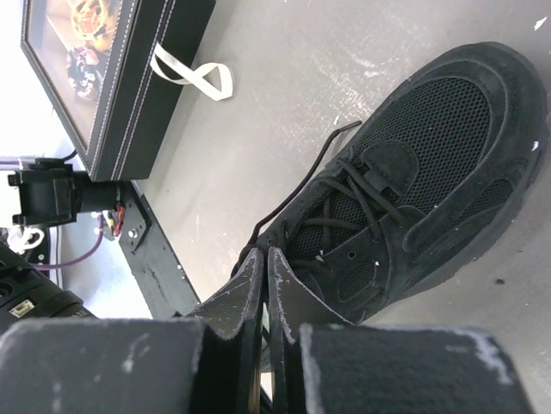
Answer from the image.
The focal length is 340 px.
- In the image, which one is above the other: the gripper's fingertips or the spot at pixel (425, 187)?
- the spot at pixel (425, 187)
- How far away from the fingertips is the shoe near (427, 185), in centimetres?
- 8.7 centimetres
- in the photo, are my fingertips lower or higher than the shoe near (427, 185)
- lower
